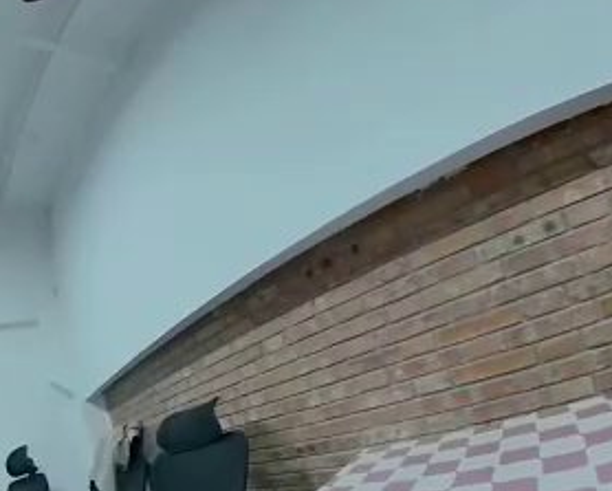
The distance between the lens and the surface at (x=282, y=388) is 116.8 cm.
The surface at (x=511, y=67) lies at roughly 67.8 cm from the camera.
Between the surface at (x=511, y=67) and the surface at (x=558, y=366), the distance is 73.7 cm.
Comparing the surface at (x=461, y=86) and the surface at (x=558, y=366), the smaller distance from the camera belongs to the surface at (x=558, y=366).
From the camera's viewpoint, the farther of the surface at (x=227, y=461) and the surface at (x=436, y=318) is the surface at (x=227, y=461).
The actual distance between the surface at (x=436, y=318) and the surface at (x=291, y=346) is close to 54.3 cm.
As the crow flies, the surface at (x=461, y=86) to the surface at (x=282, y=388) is 110.7 cm.
